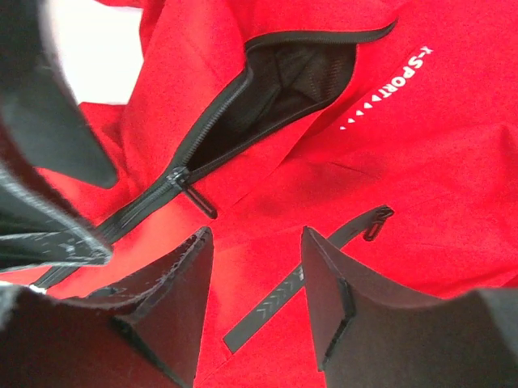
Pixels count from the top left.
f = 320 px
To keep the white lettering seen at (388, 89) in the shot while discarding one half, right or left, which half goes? left
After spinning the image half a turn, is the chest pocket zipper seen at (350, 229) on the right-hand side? no
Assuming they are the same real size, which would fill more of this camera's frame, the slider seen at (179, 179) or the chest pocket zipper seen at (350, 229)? the slider
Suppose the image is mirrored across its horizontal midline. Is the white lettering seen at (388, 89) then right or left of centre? right
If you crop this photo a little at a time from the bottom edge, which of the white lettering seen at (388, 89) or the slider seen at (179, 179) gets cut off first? the slider
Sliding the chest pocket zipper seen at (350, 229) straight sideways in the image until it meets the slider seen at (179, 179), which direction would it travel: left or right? left
